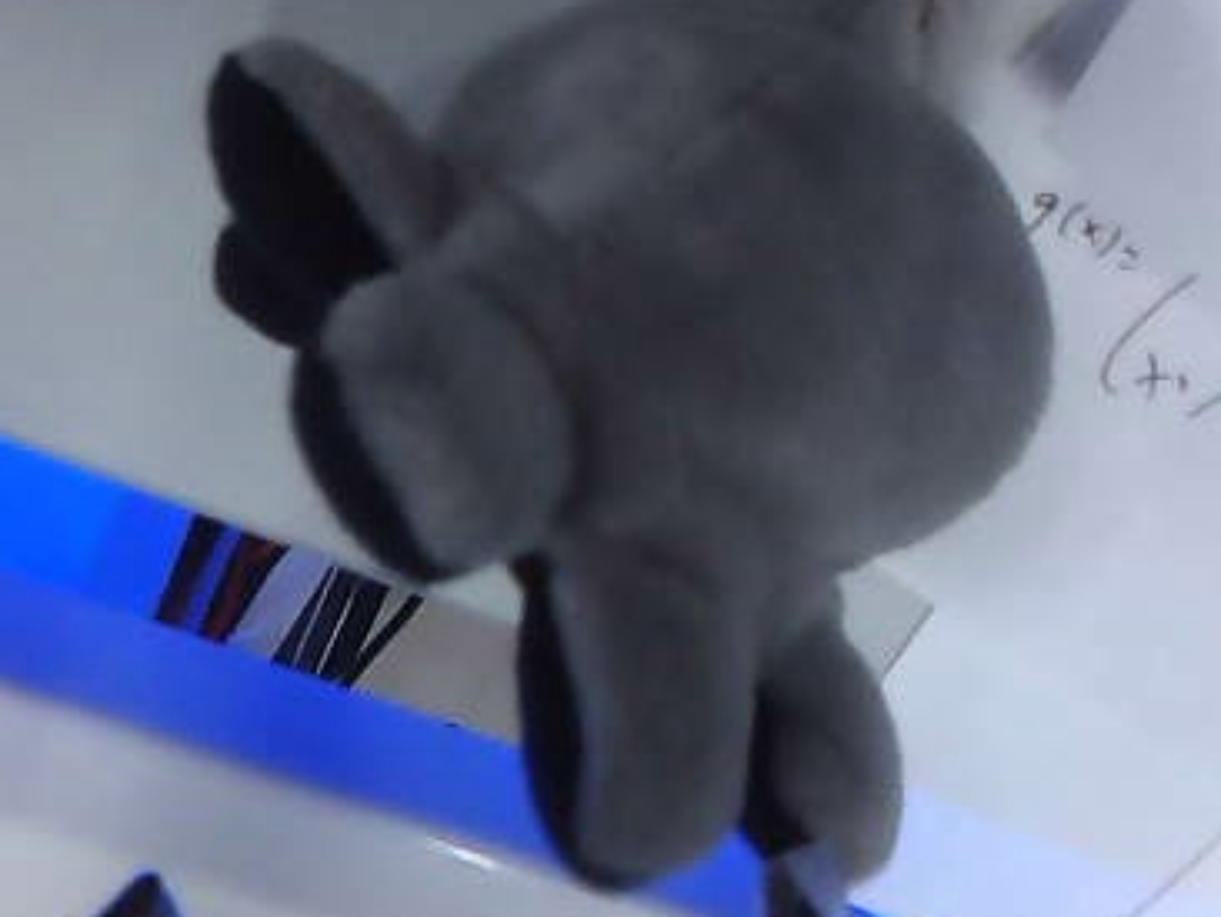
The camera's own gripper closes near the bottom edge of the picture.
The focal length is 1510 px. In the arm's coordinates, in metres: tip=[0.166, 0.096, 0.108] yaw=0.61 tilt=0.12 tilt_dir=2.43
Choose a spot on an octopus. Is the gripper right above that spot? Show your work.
Octopus: pixel (672, 365)
Spot straight below the gripper: (480, 799)
Error right in the picture ≈ 0.012 m
Error up in the picture ≈ 0.024 m
Picture right, in the arm's axes = (cos(yaw), sin(yaw)) = (cos(0.61), sin(0.61)) = (0.820, 0.573)
Picture up, in the arm's axes = (-sin(yaw), cos(yaw)) = (-0.573, 0.820)
Move = error right × picture right + error up × picture up = 0.012 × (0.820, 0.573) + 0.024 × (-0.573, 0.820) = (-0.004, 0.027) m
Target = tip + move = (0.166, 0.096) + (-0.004, 0.027) = (0.162, 0.123) m
Distance to move = √((-0.004)² + 0.027²) = 0.027 m
Lined up (within 0.02 m)? 0.027 ≥ 0.02, so no
